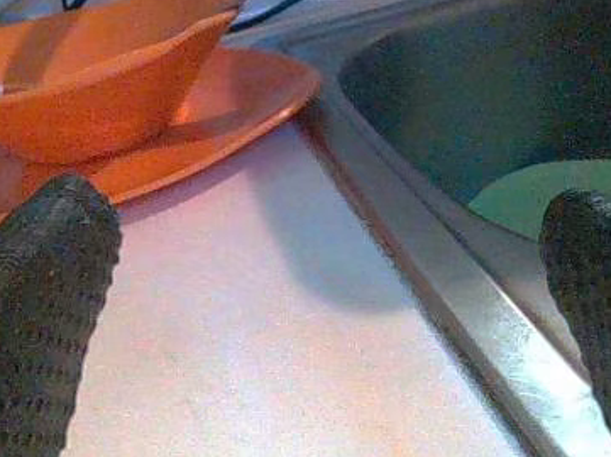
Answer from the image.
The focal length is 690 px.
Query: Quick one: depth of point (313, 21)? Reply in plain English.
Result: Maybe 51.3 cm.
Query: Point (97, 280) and point (425, 271): which is further from the camera? Reply in plain English.
Result: Point (425, 271) is more distant.
Query: For this photo, is point (378, 38) or point (593, 286) closer to the camera? Reply in plain English.
Result: Point (593, 286), I think.
Query: How far does the camera sit from point (73, 266)? Reply in plain English.
Result: Depth: 8.4 cm.
Query: Depth of point (48, 452) from the viewer? Reply in plain English.
Result: It's 7.6 cm away.
Query: Distance from point (378, 38) to point (97, 280)? Reply in plain English.
Result: roughly 40.4 cm
